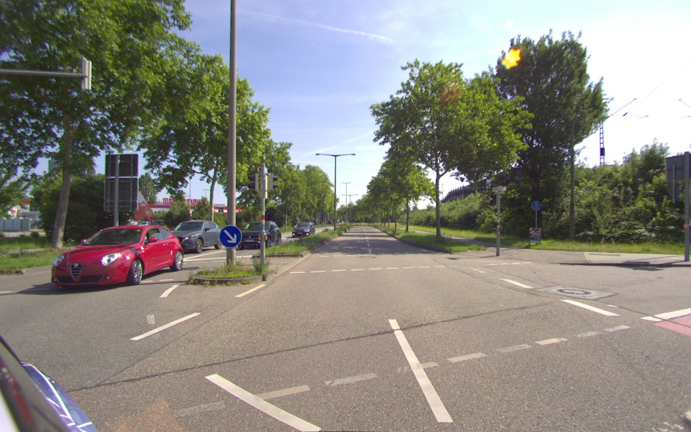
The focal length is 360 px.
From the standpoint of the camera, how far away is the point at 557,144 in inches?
1103

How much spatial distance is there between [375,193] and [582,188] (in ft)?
106

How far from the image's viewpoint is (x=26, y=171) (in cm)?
1697

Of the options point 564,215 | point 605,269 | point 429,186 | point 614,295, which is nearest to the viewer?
point 614,295

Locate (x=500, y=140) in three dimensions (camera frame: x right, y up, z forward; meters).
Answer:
(10.28, 4.62, 23.08)

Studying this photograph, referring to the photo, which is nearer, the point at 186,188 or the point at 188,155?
the point at 188,155

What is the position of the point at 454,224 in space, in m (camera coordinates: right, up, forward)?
(19.96, -1.56, 63.01)

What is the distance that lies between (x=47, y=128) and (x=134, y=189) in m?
4.32

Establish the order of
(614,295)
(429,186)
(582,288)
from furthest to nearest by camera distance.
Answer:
(429,186) → (582,288) → (614,295)

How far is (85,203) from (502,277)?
28014 millimetres

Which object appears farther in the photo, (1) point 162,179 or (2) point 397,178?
(2) point 397,178

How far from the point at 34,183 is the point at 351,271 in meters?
16.5

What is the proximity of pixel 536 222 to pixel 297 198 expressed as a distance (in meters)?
39.8

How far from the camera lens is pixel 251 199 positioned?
41.4m

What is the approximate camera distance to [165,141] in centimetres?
2698

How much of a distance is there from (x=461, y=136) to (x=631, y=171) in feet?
52.8

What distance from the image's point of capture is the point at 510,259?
17.2 meters

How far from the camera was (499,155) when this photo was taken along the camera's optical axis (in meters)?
22.3

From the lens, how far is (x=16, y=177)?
1702 cm

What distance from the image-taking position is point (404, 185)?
43.6 metres

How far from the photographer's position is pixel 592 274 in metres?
11.9

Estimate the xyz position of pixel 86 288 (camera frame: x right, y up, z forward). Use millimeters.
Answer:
(-5908, -1658, 8363)
